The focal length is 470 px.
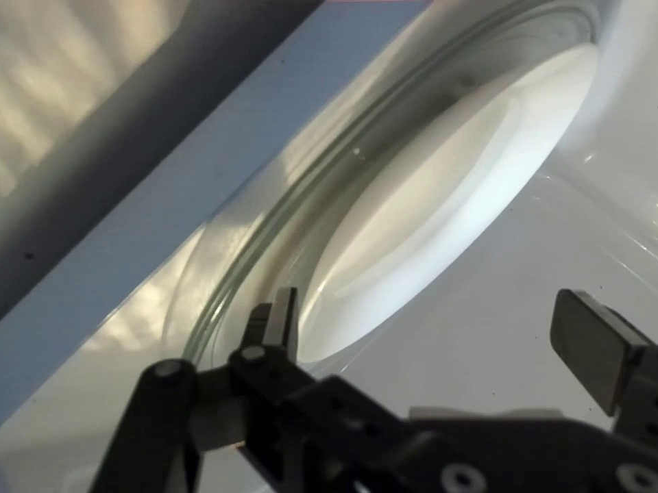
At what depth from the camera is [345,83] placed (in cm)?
13.8

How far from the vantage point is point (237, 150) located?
0.465ft

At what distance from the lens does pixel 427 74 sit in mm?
151

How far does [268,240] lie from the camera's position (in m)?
0.162

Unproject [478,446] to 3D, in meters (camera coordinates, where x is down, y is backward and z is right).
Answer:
(0.035, -0.082, 0.026)

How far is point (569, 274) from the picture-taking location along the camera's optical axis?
1.171ft

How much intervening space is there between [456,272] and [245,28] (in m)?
0.280

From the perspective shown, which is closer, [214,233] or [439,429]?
[439,429]

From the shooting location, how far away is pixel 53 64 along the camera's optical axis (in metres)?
0.119

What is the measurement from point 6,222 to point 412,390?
0.306 m

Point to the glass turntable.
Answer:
(238, 270)

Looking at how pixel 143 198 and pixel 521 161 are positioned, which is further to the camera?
pixel 521 161

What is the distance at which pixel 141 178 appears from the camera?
0.550 ft

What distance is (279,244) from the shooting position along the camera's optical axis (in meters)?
0.168

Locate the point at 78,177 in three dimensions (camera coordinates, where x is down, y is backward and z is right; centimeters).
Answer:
(-2.2, -14.9, -8.0)

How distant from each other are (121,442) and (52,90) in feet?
0.305

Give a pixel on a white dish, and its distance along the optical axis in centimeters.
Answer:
[482,213], 29.2 centimeters

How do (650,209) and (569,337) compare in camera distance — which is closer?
(569,337)

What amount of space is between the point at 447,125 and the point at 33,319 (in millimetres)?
154
